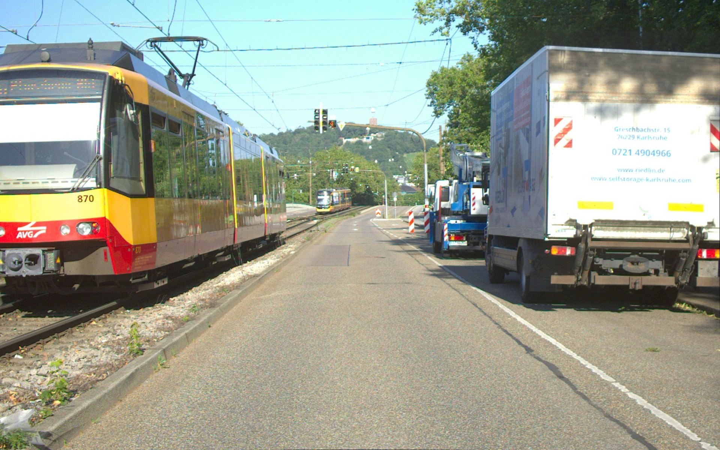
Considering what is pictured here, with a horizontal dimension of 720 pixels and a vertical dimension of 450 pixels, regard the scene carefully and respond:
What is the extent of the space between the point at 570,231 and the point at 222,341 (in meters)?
5.74

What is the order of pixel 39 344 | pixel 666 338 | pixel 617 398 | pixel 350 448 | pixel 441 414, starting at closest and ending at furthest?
pixel 350 448, pixel 441 414, pixel 617 398, pixel 39 344, pixel 666 338

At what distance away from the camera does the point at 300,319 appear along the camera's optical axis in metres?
17.0

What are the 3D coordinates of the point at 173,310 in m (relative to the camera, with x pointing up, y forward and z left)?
(-1.24, 17.74, 2.55)

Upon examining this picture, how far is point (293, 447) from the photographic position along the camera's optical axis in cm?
808

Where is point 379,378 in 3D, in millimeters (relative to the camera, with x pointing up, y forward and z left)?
(-1382, 11293, -194)

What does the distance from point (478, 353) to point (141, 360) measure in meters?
3.68

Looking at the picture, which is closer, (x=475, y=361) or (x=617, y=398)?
(x=617, y=398)

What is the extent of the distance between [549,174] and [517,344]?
460cm

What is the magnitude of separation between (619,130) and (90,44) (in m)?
7.77

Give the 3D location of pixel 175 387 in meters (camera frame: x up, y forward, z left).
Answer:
(-1.38, 10.66, 1.51)

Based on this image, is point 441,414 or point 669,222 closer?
point 441,414

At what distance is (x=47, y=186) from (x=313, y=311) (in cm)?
408

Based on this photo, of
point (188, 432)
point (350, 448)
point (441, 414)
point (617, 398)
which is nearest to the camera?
point (350, 448)

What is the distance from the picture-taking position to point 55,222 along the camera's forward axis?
55.2ft

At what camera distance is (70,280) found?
61.4 ft

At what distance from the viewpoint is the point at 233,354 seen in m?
13.0

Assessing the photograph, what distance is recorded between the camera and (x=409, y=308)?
18978 mm

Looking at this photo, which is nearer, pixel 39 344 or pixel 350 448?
pixel 350 448

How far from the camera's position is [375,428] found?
8725 millimetres

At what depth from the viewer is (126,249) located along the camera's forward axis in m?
17.3

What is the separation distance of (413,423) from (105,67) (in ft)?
32.4

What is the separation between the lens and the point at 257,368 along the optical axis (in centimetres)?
1198
